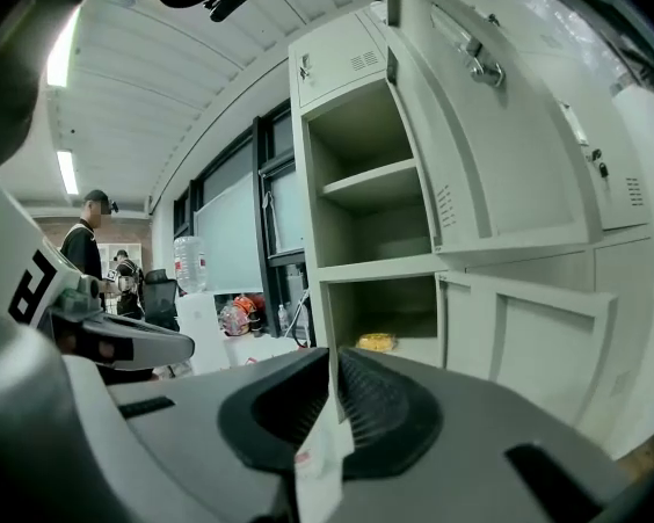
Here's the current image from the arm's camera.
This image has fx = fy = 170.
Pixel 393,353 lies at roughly 392 mm from the camera.
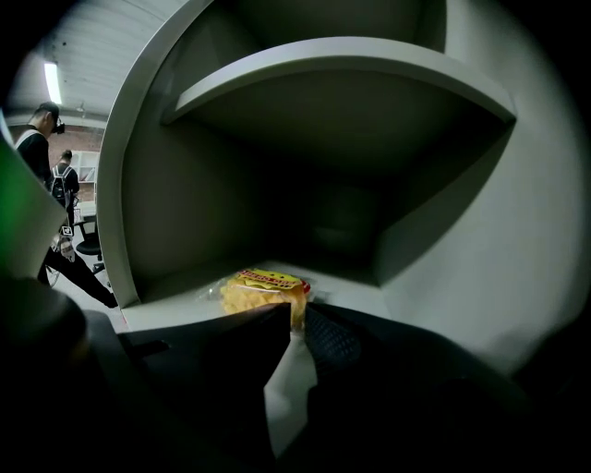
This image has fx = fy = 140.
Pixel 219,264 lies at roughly 217 mm from the camera.
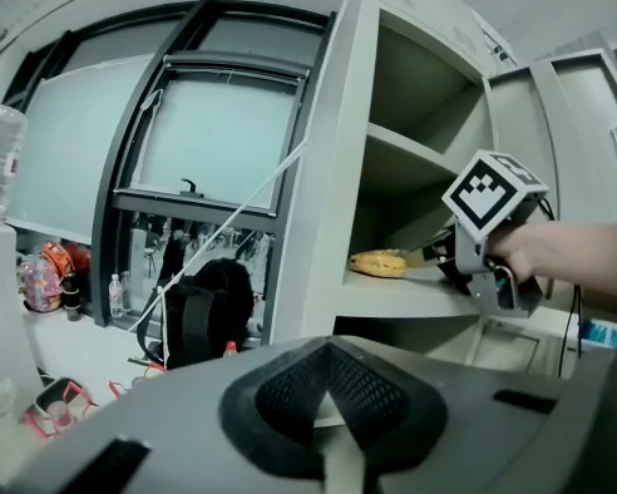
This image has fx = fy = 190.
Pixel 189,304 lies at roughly 527 mm from the camera.
